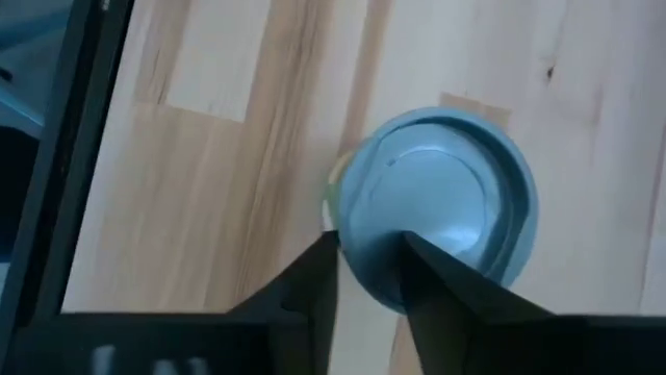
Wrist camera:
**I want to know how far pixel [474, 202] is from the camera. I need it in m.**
0.102

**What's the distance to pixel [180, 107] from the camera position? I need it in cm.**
13.8

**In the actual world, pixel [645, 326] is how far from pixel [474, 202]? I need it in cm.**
6.9

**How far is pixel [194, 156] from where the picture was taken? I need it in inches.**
5.4

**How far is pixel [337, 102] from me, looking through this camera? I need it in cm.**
14.6

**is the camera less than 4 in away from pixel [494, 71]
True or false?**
false

